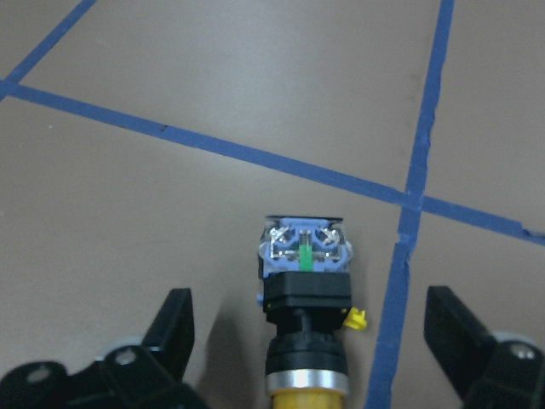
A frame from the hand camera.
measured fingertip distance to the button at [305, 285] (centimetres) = 1.3
